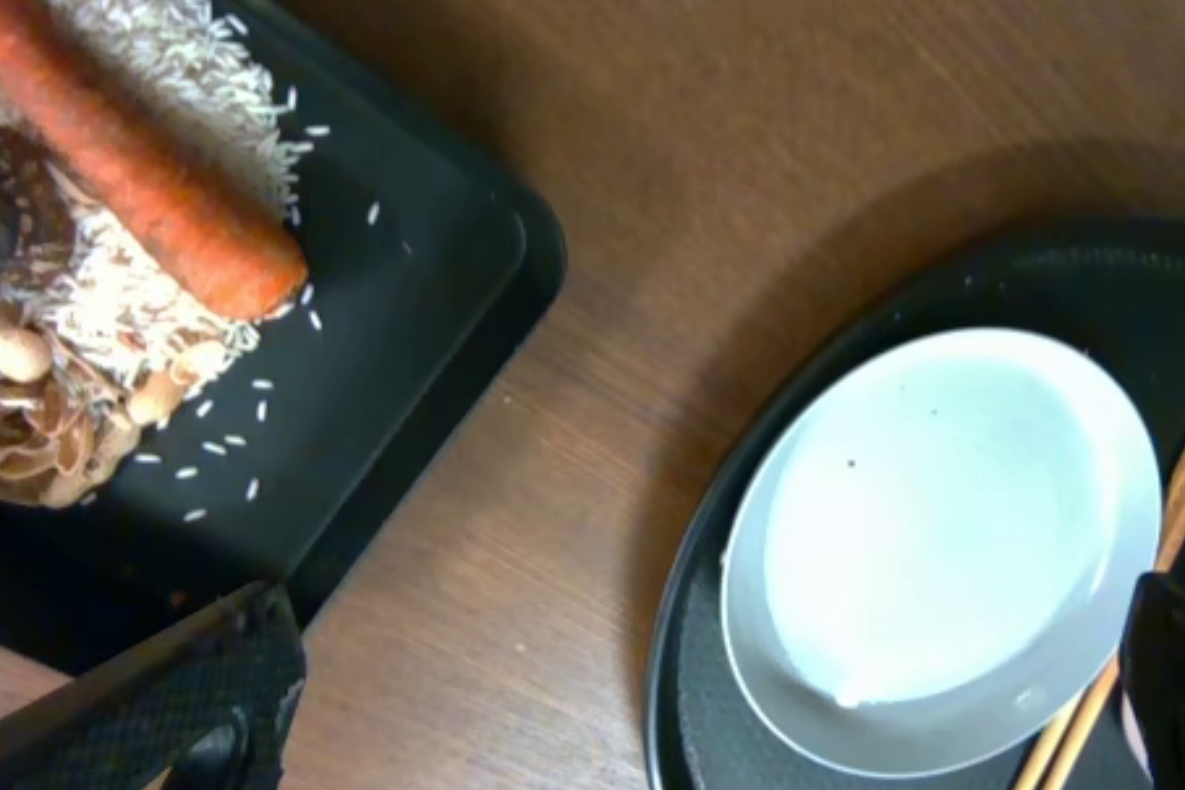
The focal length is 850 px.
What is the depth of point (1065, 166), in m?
0.33
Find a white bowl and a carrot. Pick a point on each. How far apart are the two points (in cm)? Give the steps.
White bowl: pixel (945, 534), depth: about 34.3 cm
Carrot: pixel (213, 239), depth: about 22.6 cm
Difference in the image plane: about 25.1 cm
Depth difference = 34.3 - 22.6 = 11.7 cm
Distance = sqrt(difference in the image plane^2 + depth difference^2) = sqrt(25.1^2 + 11.7^2) = 27.7 cm
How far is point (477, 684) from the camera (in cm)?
31.2
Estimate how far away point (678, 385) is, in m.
0.31
